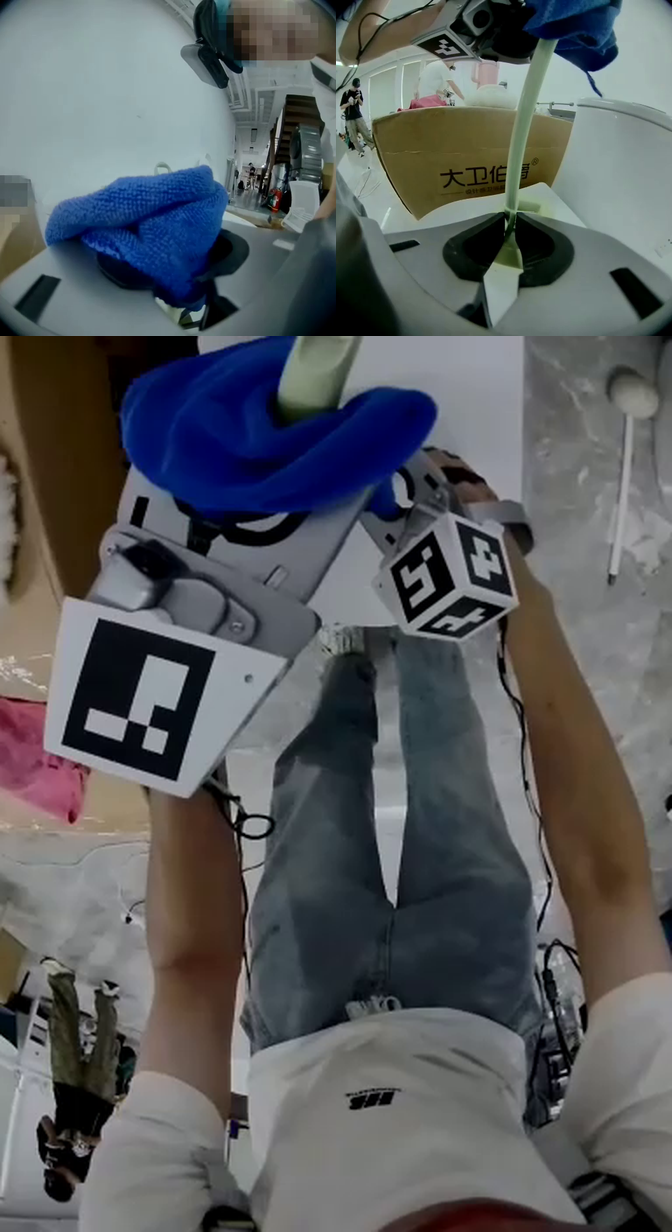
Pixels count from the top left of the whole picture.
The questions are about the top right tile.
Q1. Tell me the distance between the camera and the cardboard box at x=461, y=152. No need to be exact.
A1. 0.29 metres

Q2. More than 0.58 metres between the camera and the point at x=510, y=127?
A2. no

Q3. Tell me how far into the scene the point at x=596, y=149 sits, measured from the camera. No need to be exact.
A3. 0.18 metres

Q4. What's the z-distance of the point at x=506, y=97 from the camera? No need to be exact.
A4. 0.27 metres

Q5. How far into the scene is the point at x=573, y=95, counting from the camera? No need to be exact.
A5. 0.39 metres

